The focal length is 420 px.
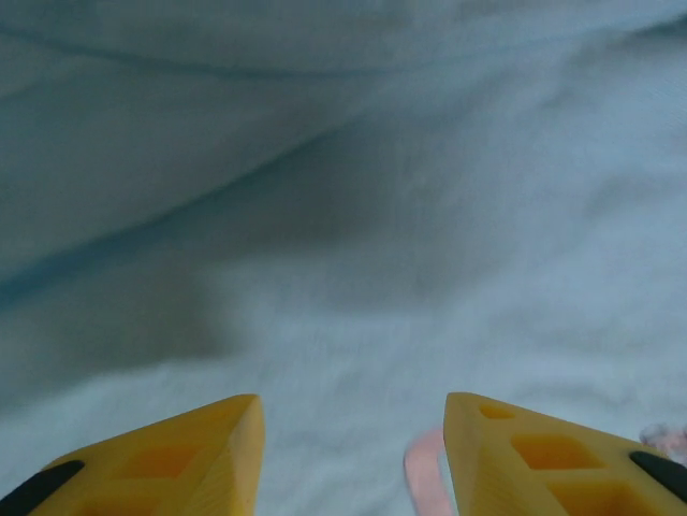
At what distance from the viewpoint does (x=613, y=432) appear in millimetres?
150

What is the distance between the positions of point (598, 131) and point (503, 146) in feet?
0.086

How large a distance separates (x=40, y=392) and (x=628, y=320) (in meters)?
0.166

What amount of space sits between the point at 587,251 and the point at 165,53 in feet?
0.380

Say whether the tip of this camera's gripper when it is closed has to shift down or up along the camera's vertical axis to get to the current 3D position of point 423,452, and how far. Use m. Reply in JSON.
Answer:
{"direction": "down", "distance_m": 0.027}

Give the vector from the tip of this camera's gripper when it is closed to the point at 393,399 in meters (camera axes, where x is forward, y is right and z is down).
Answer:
(0.029, 0.012, 0.007)

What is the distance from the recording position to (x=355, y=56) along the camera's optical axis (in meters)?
0.086

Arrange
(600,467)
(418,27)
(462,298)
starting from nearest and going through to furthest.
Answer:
(600,467), (418,27), (462,298)

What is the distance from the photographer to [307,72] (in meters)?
0.086

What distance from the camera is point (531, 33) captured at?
9.2 centimetres

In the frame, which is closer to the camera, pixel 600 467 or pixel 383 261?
pixel 600 467

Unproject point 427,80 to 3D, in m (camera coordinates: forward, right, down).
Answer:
(0.091, 0.018, -0.039)

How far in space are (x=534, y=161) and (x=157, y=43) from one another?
88 mm

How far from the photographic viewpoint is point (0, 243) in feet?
0.280

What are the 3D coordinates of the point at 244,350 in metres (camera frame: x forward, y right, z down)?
(0.106, -0.026, 0.023)

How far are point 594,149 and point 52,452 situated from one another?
6.24 inches

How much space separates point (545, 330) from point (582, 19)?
8.2 centimetres

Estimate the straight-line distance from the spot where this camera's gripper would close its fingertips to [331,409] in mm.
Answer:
27

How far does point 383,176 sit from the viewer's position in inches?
3.83

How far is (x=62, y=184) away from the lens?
3.30 inches

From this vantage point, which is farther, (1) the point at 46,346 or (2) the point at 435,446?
(2) the point at 435,446

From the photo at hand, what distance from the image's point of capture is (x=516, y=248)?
112 millimetres

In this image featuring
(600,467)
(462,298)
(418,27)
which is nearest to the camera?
(600,467)

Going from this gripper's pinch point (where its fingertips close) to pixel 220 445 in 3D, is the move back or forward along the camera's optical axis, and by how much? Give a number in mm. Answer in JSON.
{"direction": "back", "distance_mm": 26}

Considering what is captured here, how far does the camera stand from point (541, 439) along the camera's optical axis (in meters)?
0.070

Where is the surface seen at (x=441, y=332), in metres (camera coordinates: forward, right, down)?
(0.117, 0.027, 0.021)

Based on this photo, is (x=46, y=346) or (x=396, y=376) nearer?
(x=46, y=346)
